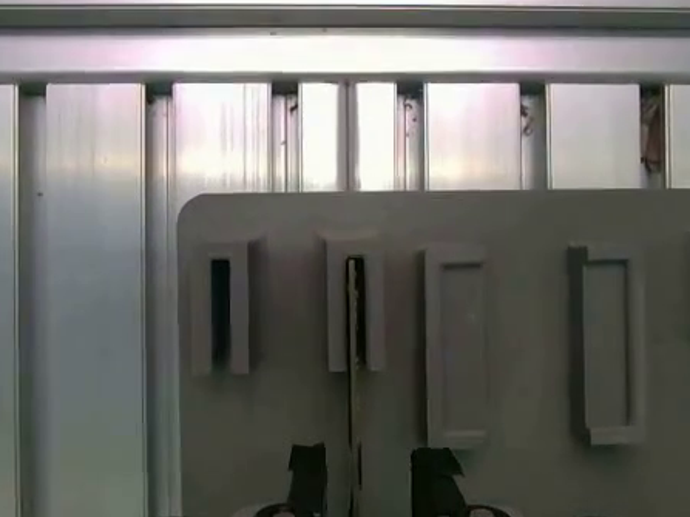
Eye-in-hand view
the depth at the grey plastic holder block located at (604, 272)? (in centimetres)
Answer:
18.0 centimetres
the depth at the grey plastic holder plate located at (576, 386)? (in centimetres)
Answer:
18.4 centimetres
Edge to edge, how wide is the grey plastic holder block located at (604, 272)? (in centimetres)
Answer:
2.0 centimetres
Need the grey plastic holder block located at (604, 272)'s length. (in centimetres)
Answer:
5.8 centimetres
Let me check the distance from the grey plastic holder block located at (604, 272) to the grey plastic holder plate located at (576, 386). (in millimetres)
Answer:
36 millimetres
